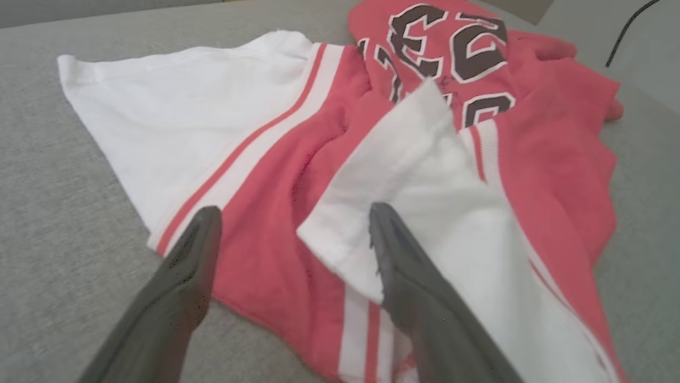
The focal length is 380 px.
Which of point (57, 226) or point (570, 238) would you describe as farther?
point (570, 238)

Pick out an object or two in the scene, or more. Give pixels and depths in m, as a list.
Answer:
- garment (278, 145): 0.136 m

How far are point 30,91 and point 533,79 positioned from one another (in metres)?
0.252

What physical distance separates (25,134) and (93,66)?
5.4cm

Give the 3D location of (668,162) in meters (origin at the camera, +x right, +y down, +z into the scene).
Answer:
(0.248, -0.022, 0.305)

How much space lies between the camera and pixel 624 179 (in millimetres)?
263

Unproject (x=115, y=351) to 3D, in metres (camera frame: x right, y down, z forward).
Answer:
(-0.038, 0.027, 0.060)

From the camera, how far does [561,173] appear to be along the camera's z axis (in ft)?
0.603

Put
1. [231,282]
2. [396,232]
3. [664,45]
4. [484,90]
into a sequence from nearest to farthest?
[396,232] → [231,282] → [484,90] → [664,45]

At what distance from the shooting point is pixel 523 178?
179mm

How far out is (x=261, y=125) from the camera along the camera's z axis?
158 millimetres

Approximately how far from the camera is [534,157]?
187 millimetres

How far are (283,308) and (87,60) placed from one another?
0.178m

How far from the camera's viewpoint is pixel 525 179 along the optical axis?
180 millimetres

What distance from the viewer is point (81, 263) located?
114 mm

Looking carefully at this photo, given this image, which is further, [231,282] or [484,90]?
[484,90]

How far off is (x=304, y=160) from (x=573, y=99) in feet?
0.655

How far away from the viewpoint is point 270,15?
29.1 centimetres
